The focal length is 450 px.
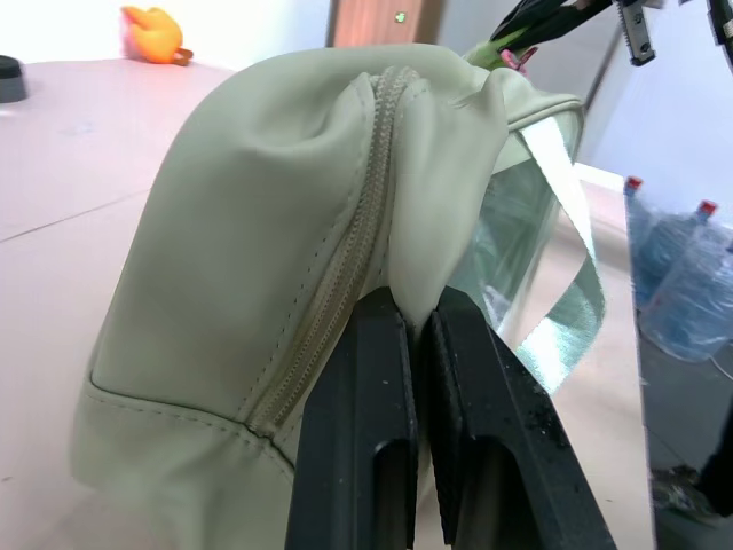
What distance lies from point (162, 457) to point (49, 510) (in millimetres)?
67

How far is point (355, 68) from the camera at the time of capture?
0.105 meters

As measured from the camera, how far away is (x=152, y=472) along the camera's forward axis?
0.378ft

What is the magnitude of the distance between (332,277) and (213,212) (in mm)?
29

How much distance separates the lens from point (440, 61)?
0.108 meters

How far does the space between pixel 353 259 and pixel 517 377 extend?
0.042 meters

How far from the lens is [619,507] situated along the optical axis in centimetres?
19.3

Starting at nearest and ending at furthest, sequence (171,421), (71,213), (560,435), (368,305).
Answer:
1. (560,435)
2. (368,305)
3. (171,421)
4. (71,213)

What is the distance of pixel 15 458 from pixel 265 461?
117 mm

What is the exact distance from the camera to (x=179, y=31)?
0.730 metres

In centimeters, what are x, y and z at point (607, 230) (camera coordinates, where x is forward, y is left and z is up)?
(49.6, -26.4, 5.0)

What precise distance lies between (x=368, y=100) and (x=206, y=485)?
0.327ft

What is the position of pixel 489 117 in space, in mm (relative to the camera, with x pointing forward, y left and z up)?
(97, -26, 34)

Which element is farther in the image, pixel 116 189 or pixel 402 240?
pixel 116 189

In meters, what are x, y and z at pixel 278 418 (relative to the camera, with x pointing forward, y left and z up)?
(0.103, 0.021, -0.033)

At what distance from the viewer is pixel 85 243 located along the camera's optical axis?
283 millimetres

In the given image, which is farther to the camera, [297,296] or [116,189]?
[116,189]

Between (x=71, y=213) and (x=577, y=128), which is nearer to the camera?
(x=577, y=128)

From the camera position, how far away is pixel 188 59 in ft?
2.397

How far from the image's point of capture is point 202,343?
4.06 inches

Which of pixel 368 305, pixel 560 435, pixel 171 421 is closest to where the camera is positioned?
pixel 560 435

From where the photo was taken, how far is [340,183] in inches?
3.61

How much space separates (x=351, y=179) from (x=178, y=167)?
0.039m
